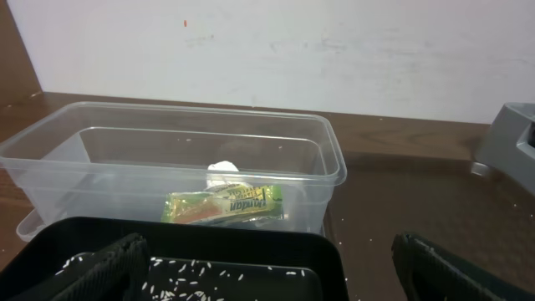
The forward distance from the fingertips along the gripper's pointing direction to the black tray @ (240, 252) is 13 cm.
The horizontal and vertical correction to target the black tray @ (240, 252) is 3 cm to the left and 14 cm down.
